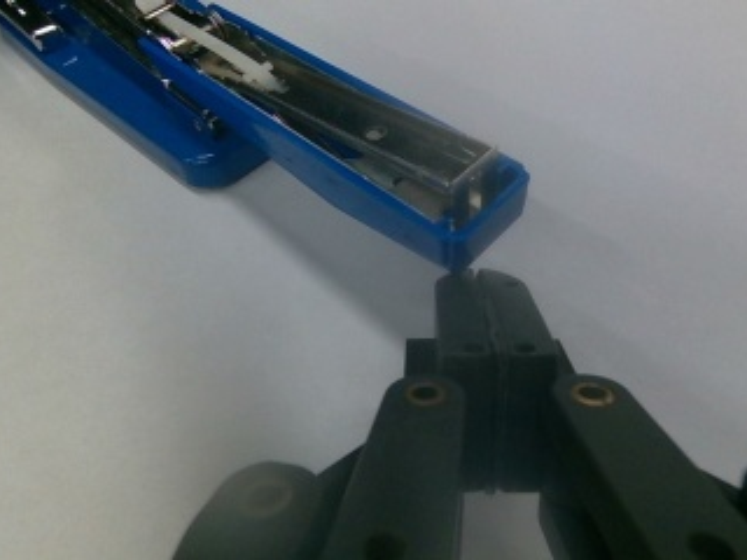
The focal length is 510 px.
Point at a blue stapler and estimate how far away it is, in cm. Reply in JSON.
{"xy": [220, 99], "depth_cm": 12.3}
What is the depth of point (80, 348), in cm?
12.1
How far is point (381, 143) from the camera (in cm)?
10.8
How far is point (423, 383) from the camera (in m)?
0.071
